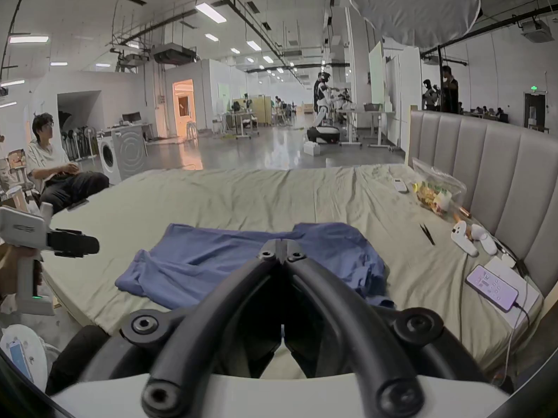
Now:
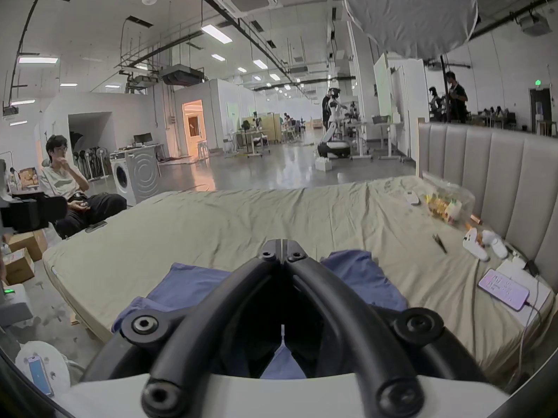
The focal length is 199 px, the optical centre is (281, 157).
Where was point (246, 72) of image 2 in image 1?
[239, 53]
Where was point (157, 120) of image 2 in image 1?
[147, 99]
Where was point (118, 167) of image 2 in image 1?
[105, 146]
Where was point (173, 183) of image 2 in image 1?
[160, 163]
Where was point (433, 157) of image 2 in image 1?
[423, 145]
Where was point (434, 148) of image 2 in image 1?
[425, 136]
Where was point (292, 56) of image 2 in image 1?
[287, 39]
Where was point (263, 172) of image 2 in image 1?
[251, 154]
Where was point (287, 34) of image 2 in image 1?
[284, 17]
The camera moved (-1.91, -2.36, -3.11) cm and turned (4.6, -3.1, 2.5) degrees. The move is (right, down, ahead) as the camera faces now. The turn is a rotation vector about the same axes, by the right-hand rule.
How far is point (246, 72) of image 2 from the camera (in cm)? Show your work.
Match in image 1: (239, 53)
Lens distortion: too large to triangulate
Depth ≈ 758.6 cm
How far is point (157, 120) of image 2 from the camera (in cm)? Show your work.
Match in image 1: (147, 99)
Lens distortion: too large to triangulate
Depth ≈ 689.1 cm
